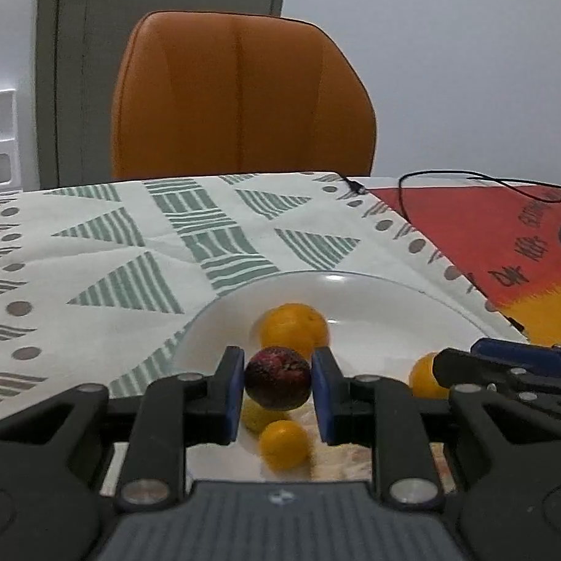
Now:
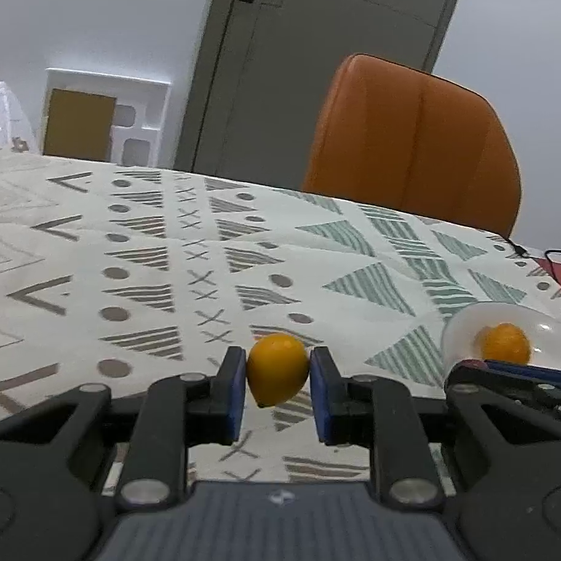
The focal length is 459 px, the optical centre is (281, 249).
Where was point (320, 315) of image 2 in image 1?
[54, 343]
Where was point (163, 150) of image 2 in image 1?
[23, 158]
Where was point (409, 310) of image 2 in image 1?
[176, 307]
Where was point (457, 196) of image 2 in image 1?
[301, 136]
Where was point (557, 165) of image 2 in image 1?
[422, 78]
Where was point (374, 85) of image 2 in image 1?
[174, 41]
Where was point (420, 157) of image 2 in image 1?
[248, 104]
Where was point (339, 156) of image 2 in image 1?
[142, 129]
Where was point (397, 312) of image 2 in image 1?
[157, 313]
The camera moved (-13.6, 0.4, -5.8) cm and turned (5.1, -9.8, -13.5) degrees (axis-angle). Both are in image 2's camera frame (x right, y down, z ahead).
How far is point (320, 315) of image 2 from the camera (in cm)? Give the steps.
Match in image 1: (54, 343)
Lens distortion: too large to triangulate
Estimated depth ≈ 32.9 cm
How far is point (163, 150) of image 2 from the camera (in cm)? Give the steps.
Match in image 1: (23, 158)
Lens distortion: too large to triangulate
Estimated depth ≈ 164.5 cm
